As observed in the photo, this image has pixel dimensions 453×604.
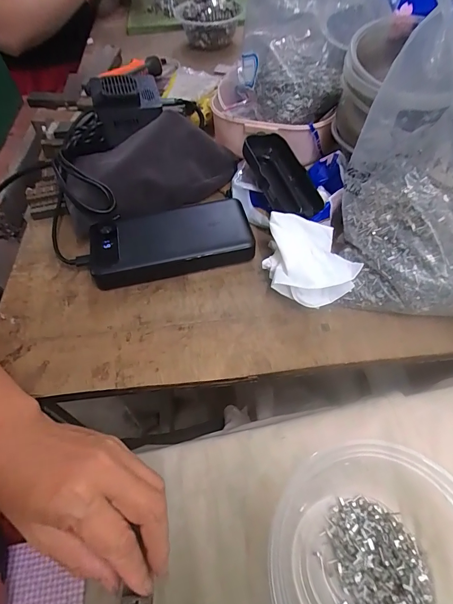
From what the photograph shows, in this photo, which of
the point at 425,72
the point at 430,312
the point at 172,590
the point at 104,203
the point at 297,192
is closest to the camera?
the point at 172,590

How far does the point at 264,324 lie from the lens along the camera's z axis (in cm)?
30.9

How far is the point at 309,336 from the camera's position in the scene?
30.2 centimetres

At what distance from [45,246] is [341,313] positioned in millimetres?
307

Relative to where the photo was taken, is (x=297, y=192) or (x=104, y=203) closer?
(x=104, y=203)

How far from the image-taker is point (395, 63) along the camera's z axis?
0.247 metres

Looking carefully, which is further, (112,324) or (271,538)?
(112,324)

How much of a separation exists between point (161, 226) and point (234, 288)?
95 millimetres

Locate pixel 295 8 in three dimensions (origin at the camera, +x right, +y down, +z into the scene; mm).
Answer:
(71, -303, 362)

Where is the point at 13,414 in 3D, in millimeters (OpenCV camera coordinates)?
(-144, 76, 237)

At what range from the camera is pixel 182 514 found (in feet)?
0.820

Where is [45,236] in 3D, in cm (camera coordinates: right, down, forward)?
(-19.7, -7.1, 38.1)

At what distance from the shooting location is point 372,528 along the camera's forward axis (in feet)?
0.806

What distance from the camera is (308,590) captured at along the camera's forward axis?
0.746 ft

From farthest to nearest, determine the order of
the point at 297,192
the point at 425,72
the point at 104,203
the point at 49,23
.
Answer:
the point at 49,23 → the point at 297,192 → the point at 104,203 → the point at 425,72

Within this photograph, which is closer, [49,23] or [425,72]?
[425,72]

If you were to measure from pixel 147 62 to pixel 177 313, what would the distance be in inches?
17.12

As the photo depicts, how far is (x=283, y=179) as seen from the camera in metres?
0.393

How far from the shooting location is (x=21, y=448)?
220 mm

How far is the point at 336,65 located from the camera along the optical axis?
1.279ft

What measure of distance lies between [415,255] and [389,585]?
234mm

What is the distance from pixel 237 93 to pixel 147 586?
0.504m

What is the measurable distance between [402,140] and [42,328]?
1.148 feet
